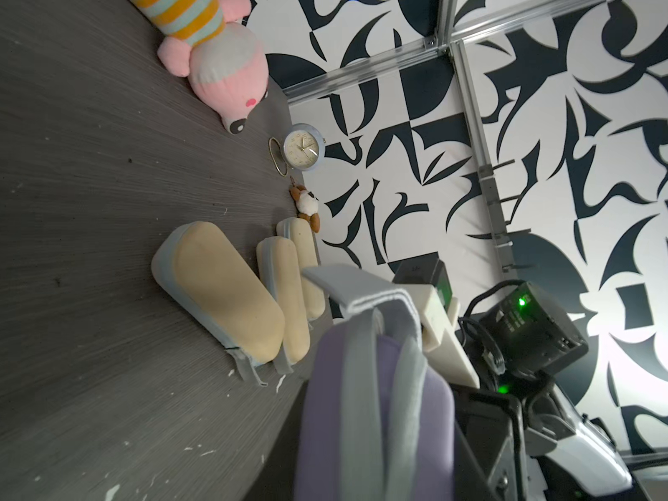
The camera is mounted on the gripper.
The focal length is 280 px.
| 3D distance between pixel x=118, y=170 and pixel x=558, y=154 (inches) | 32.0 |
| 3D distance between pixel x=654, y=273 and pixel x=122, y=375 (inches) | 37.1 |
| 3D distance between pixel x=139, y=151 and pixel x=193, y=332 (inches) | 6.9 |
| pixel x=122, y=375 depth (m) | 0.238 |
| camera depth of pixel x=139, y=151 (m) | 0.291 |
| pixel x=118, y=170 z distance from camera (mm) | 266 |
